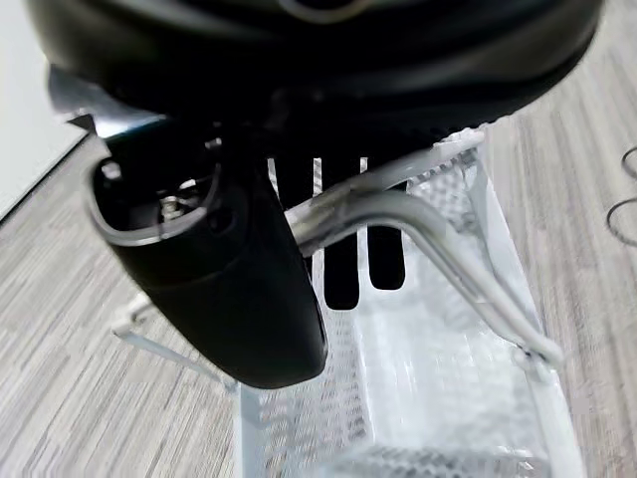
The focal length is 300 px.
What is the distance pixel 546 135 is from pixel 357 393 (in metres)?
0.861

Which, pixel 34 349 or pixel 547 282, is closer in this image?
pixel 547 282

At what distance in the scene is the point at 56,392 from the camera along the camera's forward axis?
3.282ft

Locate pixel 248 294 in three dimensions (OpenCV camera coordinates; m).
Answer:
(-0.014, 0.009, 0.062)

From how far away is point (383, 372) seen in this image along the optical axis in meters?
0.411

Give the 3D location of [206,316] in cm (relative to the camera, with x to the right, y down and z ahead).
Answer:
(-2.3, 1.4, 6.3)

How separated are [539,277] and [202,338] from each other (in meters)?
0.734

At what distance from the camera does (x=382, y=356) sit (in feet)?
1.388

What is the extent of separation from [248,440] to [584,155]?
950 mm

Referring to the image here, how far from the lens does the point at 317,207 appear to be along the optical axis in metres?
0.090

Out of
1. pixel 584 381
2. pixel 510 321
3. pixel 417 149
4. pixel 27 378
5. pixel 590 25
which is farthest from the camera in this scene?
pixel 27 378

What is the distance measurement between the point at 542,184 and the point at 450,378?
61.7 centimetres

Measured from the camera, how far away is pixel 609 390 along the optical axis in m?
0.476

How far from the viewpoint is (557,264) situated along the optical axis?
2.036 ft

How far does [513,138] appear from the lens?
85.1cm

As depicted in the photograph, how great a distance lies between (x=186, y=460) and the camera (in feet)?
2.259

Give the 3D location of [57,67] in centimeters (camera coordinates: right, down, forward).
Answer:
(-4.3, -3.0, 4.9)

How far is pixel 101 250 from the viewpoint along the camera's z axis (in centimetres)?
149.1

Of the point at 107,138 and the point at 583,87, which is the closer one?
the point at 107,138

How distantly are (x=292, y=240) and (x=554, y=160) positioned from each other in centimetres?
94.9

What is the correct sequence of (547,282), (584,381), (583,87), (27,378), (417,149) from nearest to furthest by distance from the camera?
(417,149)
(584,381)
(547,282)
(583,87)
(27,378)

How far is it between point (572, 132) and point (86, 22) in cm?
106.2

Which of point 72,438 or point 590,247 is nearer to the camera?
point 590,247
